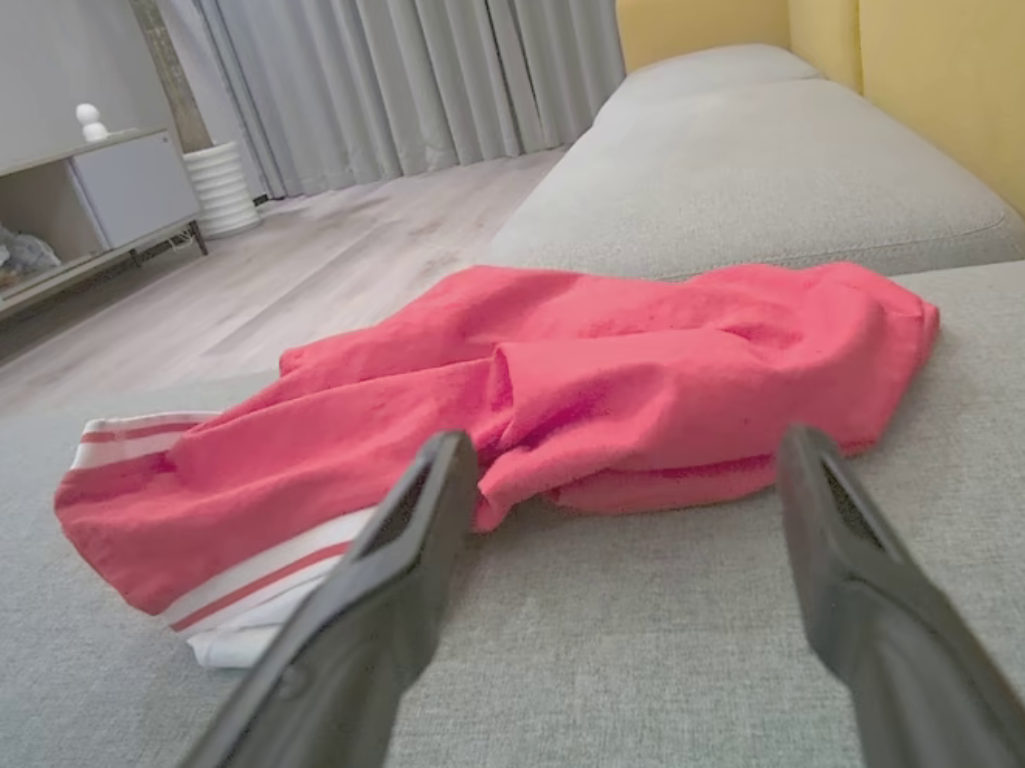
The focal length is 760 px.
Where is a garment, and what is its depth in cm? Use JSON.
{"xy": [552, 391], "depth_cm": 26.6}
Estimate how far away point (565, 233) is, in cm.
79.4
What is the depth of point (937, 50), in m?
1.011
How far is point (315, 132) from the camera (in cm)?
385.4
